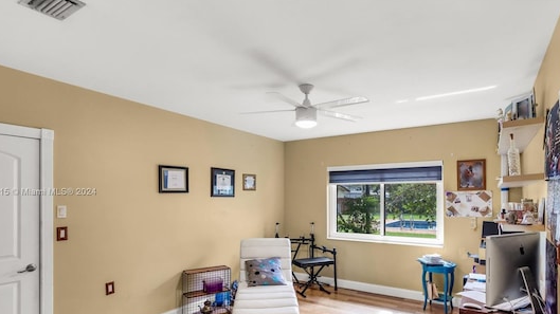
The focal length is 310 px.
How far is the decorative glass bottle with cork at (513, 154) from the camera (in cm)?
225.6
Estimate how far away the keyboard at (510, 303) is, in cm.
198.2
